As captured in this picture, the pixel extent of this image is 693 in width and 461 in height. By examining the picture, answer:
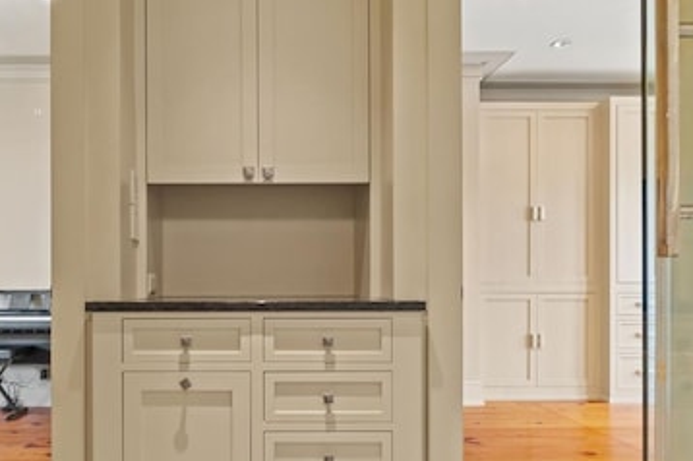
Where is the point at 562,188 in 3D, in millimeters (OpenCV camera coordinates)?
(1563, -294, 5107)

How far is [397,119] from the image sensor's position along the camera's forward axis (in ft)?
7.12

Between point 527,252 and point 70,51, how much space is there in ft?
12.5

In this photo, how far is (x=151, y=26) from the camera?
2355mm

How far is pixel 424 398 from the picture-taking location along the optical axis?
2071mm

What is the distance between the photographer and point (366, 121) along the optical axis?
2.44 metres

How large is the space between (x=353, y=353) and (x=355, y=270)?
730 mm

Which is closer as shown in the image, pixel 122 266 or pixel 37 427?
pixel 122 266

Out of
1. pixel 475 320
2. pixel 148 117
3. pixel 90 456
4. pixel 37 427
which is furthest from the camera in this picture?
pixel 475 320

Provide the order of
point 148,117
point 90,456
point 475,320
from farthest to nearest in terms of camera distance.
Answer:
point 475,320 > point 148,117 > point 90,456

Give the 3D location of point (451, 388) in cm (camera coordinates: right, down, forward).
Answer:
(32, 50, 209)

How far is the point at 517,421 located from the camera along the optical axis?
4323 mm

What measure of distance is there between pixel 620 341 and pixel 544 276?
70 cm

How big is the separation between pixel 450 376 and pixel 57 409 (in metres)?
1.24

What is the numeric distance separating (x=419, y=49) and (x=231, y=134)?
2.36ft

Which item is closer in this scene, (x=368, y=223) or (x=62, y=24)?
(x=62, y=24)

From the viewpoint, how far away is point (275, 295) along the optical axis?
2.66 metres

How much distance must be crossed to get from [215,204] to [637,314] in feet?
11.9

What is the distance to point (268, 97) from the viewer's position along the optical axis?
7.91ft

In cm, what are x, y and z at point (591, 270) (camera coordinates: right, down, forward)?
(179, 31, 512)

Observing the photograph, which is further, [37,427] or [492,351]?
[492,351]

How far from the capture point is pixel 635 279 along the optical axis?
500 cm

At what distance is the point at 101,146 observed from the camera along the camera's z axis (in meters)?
2.05
